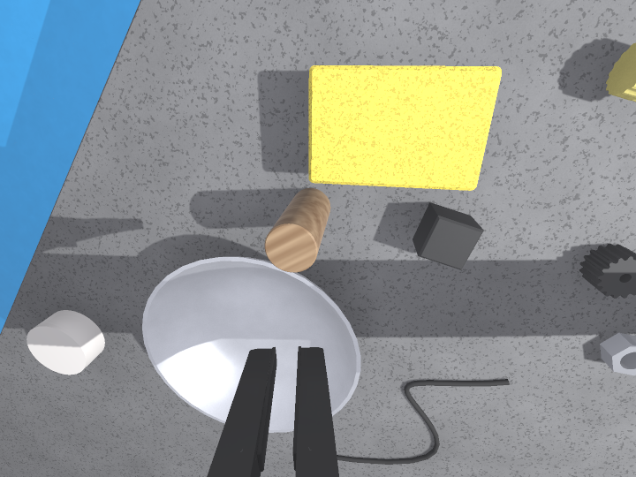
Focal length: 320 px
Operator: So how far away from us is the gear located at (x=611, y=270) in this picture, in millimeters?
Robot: 201
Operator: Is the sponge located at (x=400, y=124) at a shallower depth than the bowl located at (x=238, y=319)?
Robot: yes
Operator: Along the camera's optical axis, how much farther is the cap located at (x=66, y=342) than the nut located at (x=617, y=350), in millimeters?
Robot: 56
